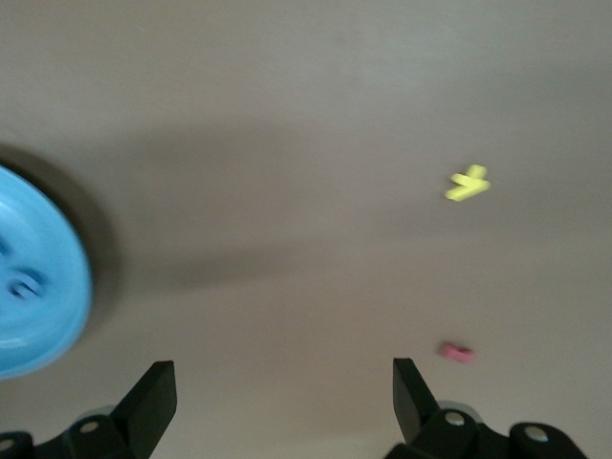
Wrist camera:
Question: Should the end effector go left or right so it's aligned with the blue plate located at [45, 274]?
Answer: Going by the photo, left.

Question: With 70 mm more along my pointing direction, would I still be short of the blue plate? (Y/N)
Answer: Y.

